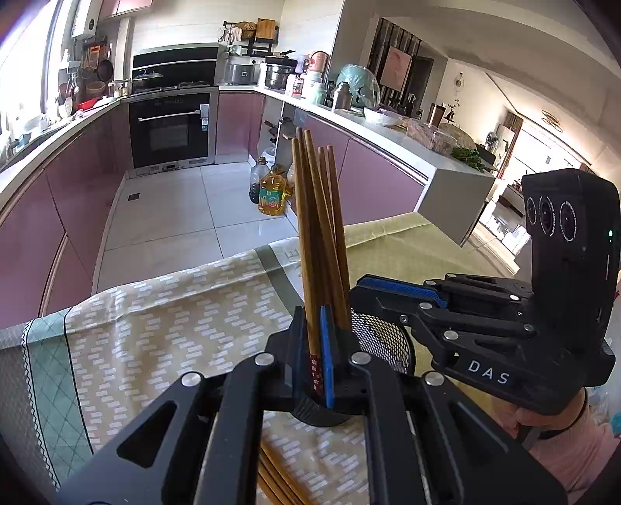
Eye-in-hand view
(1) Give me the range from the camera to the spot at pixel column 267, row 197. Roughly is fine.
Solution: 158 centimetres
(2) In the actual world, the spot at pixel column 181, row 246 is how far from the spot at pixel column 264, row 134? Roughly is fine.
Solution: 115 centimetres
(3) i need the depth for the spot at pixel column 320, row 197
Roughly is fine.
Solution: 15 centimetres
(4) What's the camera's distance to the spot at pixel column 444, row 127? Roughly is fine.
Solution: 188 centimetres
